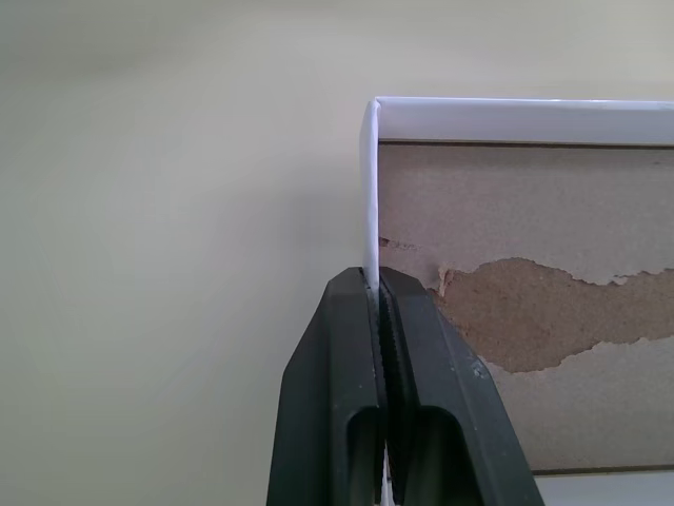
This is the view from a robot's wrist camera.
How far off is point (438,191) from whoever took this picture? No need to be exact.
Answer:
Roughly 111 mm from the viewpoint.
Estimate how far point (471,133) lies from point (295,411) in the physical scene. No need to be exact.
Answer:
The distance is about 84 mm.
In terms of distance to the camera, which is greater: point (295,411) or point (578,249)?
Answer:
Point (578,249), it's more distant.
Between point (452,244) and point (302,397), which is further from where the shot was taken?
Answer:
Point (452,244), it's more distant.
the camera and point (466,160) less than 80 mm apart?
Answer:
No
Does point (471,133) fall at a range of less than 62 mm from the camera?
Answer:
No
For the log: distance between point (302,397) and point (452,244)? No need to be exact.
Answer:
About 65 mm.
